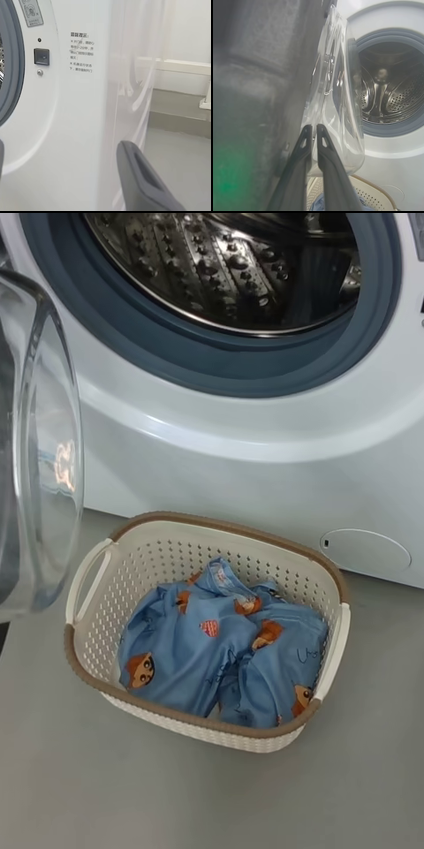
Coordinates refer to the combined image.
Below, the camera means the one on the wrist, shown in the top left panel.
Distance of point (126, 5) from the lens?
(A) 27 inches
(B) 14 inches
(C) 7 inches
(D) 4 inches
(B) 14 inches
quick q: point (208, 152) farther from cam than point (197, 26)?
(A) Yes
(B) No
(B) No
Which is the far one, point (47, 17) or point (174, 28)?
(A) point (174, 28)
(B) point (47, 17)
(A) point (174, 28)
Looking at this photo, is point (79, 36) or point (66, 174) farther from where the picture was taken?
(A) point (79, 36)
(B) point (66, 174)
(B) point (66, 174)
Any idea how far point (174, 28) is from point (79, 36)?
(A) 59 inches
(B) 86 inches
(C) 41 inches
(C) 41 inches
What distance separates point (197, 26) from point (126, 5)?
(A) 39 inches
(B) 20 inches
(A) 39 inches
